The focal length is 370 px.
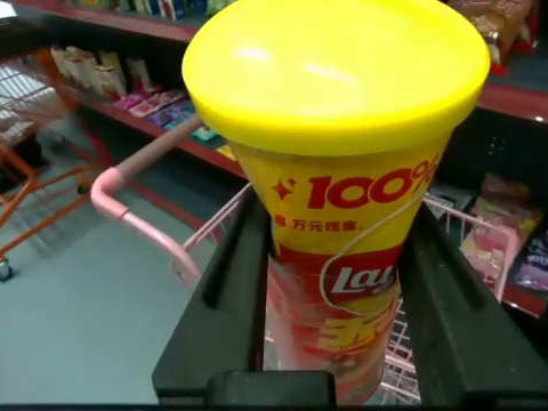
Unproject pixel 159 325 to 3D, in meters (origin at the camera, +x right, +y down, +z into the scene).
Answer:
(-0.440, 0.470, 1.462)

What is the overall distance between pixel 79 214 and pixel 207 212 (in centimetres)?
75.0

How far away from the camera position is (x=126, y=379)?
132.7cm

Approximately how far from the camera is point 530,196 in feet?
2.96

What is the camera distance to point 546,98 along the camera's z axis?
1.714 ft

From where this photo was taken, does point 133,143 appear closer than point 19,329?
No

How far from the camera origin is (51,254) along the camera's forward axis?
1874mm

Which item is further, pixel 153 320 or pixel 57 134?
pixel 57 134

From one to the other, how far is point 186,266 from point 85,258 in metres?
1.51

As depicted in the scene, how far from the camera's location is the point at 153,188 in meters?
2.05

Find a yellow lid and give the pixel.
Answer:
(336, 137)

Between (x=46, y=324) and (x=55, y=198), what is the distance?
876mm

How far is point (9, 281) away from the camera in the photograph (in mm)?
1799

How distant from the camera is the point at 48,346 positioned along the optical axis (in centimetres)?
149.2

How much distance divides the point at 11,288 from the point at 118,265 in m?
0.49

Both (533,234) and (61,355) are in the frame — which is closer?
(533,234)

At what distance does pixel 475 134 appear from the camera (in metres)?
0.91

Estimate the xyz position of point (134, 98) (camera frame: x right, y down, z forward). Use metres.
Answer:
(-0.624, -0.479, 1.728)
